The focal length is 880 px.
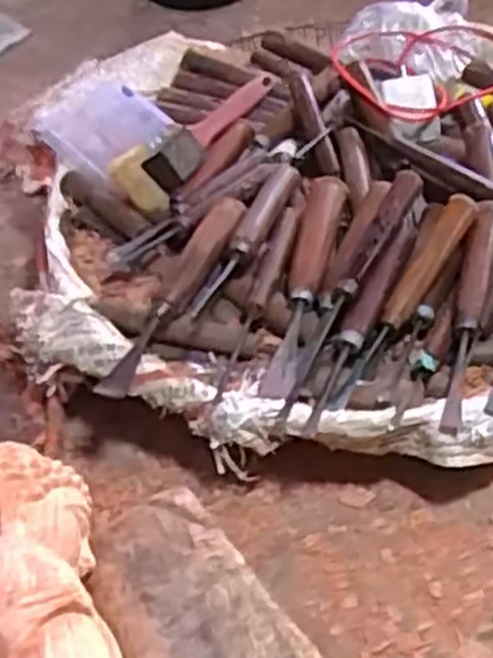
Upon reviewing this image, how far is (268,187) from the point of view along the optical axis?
0.66 metres

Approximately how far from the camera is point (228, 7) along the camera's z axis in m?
1.03

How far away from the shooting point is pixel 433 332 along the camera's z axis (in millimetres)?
559

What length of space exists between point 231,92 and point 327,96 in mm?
83

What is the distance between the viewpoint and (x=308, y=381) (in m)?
0.56

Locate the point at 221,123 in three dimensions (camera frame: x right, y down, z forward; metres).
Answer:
(-0.019, -0.171, 0.732)

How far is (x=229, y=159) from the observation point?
0.71 metres

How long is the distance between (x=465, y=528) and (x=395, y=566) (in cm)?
5.2

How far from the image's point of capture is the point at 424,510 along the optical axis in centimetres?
54.7

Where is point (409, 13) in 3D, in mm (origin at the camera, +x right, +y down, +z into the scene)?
(154, -297, 802)

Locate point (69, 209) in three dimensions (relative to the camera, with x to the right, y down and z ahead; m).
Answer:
(-0.133, -0.093, 0.699)

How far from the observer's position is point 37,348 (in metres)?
0.61

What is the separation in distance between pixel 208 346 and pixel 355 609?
193 millimetres

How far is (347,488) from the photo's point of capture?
56.4 centimetres

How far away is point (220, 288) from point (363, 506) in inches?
7.03

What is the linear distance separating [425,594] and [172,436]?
0.677ft

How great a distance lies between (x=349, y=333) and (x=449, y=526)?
0.447 feet

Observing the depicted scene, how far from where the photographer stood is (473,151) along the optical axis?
677mm
